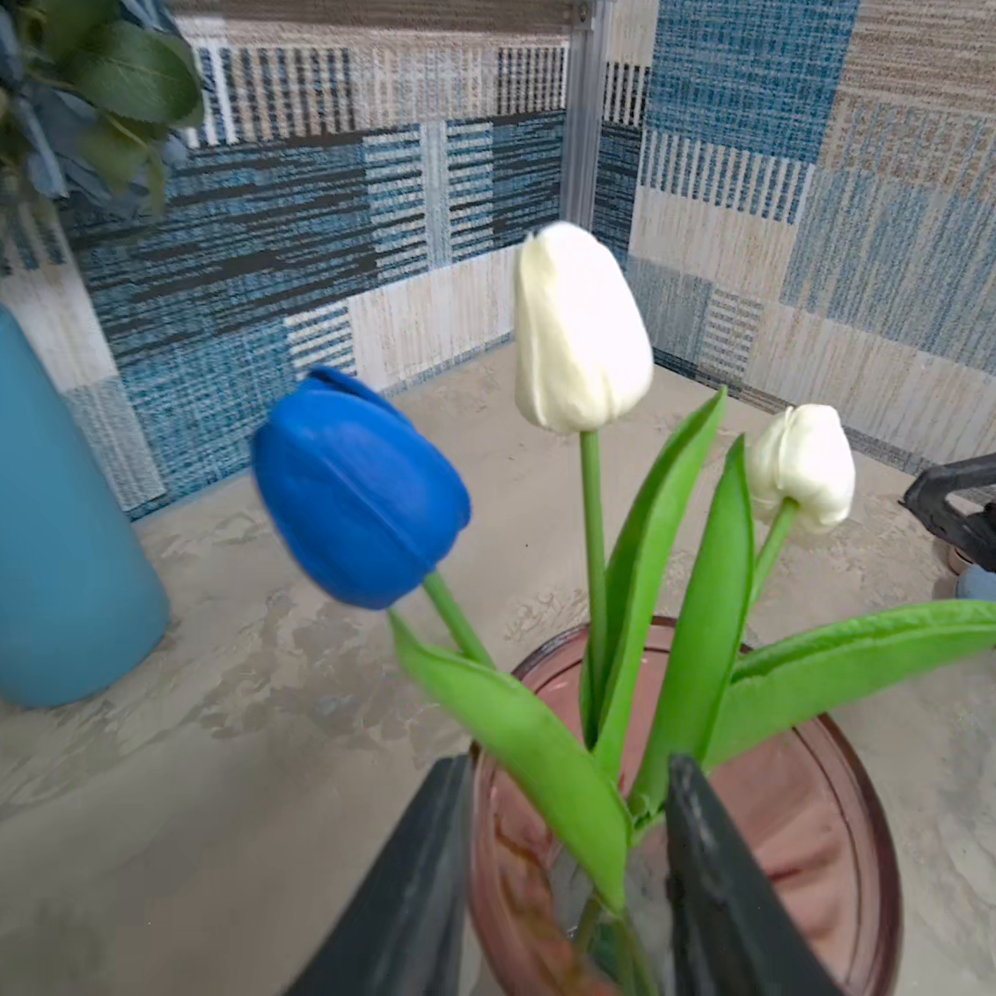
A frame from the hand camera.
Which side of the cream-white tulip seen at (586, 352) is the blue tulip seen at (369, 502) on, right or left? left
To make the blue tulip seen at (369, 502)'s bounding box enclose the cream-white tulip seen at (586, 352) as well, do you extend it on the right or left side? right
